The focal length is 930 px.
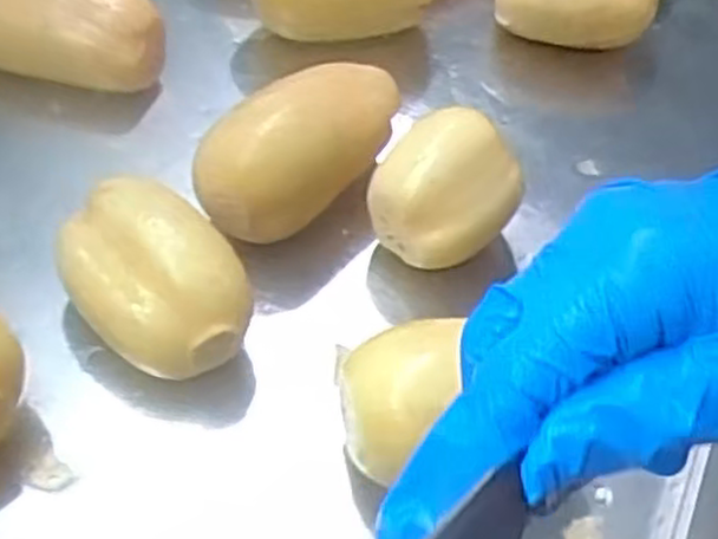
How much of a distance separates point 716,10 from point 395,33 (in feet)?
0.81

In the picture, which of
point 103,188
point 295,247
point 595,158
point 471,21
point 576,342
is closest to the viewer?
point 576,342

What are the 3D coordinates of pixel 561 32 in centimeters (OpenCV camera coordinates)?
(13.8, -16.1, 62.9)

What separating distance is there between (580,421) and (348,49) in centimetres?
44.9

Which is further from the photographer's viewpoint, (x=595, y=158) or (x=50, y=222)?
(x=595, y=158)

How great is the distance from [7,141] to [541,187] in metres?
0.32

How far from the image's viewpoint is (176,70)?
1.994ft

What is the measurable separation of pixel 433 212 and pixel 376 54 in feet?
0.60

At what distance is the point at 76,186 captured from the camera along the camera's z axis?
0.54 metres

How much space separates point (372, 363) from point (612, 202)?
0.646ft

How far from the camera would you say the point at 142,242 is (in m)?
0.43

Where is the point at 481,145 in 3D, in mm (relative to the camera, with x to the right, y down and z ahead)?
(63, -63, 476)

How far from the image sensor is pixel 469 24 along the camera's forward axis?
2.156ft

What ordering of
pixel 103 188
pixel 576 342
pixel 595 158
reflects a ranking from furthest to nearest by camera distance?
pixel 595 158
pixel 103 188
pixel 576 342

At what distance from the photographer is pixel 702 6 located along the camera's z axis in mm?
679

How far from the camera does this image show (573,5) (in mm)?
609

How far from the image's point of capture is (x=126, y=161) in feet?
1.82

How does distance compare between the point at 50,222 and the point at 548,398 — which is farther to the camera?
the point at 50,222

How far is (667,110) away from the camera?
2.077 feet

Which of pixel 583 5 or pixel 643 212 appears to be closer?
pixel 643 212

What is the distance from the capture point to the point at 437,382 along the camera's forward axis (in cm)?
39.7

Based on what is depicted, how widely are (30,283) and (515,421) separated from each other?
1.174ft

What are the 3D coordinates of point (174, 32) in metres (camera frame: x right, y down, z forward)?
(-0.123, -0.158, 0.622)
